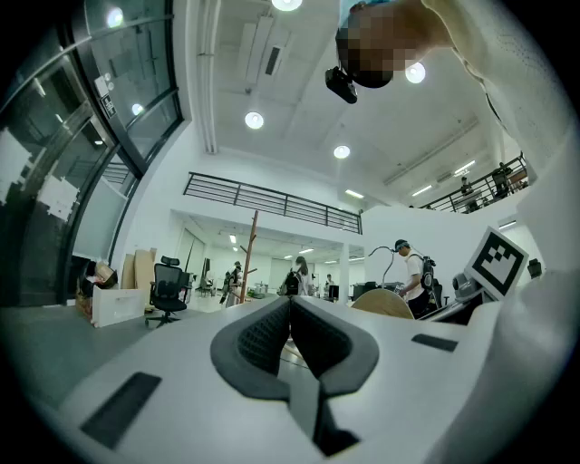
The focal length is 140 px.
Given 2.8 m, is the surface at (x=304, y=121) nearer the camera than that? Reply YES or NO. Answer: NO
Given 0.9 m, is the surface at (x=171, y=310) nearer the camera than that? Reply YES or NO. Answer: NO
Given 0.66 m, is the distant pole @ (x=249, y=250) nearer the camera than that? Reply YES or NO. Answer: NO
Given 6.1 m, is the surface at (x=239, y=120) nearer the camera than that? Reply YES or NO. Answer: YES
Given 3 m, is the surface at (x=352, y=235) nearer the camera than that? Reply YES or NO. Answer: NO
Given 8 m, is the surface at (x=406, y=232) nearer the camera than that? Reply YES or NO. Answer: YES
